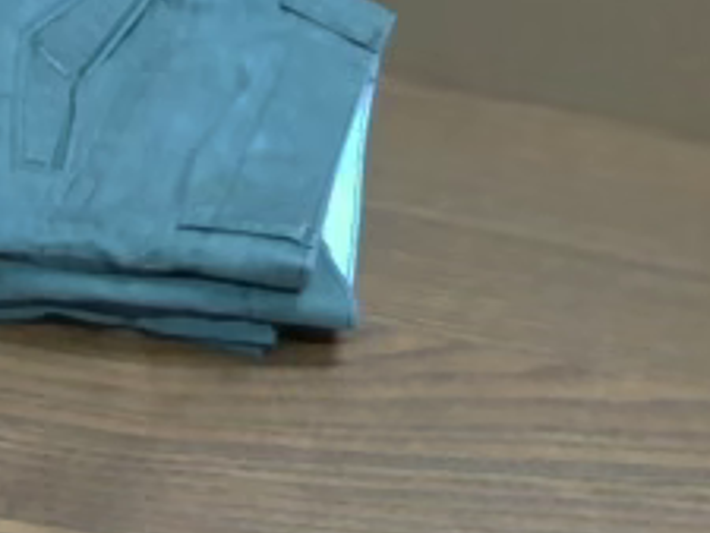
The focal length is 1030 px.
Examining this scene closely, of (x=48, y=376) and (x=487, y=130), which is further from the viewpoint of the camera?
(x=487, y=130)

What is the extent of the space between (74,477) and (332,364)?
103mm

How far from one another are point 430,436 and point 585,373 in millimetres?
80

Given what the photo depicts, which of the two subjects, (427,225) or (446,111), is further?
(446,111)

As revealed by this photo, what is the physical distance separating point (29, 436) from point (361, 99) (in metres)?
0.198

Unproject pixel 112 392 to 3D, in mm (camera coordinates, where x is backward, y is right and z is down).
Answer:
(-350, -79, 41)

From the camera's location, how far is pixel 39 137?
14.80 inches

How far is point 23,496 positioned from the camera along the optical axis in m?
0.309

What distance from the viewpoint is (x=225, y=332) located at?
0.367 metres

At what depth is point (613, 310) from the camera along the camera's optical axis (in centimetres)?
44.2

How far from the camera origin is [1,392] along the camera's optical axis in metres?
0.341

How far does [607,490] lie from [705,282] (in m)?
0.164

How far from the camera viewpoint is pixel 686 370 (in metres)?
0.416

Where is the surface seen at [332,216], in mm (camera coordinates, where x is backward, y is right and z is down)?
(-407, -8, -20)

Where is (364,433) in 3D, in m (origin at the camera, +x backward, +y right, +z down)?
(-0.355, 0.004, 0.057)

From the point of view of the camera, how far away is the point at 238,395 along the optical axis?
0.359 m

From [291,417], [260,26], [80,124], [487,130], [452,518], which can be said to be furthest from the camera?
[487,130]

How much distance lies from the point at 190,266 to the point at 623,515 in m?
0.167

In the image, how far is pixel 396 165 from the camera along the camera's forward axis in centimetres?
51.5

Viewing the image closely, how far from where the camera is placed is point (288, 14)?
46.6 cm

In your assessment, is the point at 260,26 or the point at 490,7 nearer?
the point at 260,26

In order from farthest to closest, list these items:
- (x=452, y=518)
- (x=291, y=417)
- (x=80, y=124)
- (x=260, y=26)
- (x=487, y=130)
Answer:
(x=487, y=130), (x=260, y=26), (x=80, y=124), (x=291, y=417), (x=452, y=518)

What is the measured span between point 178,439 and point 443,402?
0.095 m
